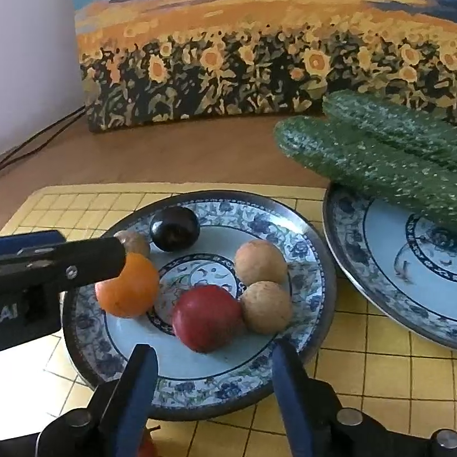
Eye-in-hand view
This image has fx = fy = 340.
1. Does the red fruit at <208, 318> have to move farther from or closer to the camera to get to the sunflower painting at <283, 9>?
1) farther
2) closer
1)
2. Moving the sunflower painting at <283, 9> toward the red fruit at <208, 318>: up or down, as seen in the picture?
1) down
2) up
1)
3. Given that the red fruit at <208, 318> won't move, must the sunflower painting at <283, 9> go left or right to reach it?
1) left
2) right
1)
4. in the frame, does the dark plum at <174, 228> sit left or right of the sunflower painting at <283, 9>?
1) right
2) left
2)
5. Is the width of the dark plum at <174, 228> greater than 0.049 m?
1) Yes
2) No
2)
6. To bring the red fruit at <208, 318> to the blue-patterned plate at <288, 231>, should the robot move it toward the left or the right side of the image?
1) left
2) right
2)
